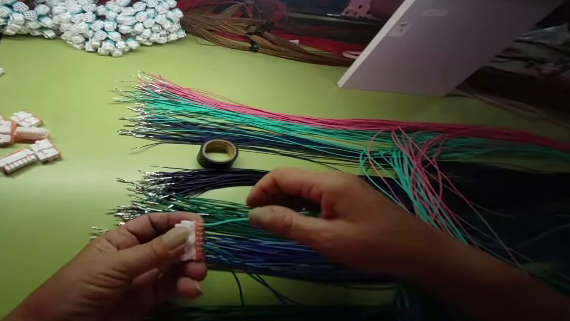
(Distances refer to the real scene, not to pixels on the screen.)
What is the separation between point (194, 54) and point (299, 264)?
1.498ft

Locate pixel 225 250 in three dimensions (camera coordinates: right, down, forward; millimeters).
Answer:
(-58, 106, 320)

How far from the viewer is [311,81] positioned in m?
0.584

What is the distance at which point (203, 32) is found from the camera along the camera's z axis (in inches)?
22.45

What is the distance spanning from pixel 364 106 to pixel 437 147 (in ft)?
0.472

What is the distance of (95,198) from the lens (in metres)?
0.298

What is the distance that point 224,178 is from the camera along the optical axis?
1.222 feet

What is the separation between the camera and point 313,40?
71.1 centimetres

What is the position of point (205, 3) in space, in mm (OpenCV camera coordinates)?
(-165, -453, 589)

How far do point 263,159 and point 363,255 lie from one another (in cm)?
21.6

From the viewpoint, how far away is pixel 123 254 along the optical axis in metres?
0.219

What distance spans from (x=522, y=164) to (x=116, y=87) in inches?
25.78

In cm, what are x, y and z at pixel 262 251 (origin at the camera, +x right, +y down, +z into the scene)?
(-2.6, 11.0, 33.6)

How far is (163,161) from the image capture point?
35.4cm

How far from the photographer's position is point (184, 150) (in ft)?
1.233

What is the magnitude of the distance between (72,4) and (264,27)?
1.322 ft

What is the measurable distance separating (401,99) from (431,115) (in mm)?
64

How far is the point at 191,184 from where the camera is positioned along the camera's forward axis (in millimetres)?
349
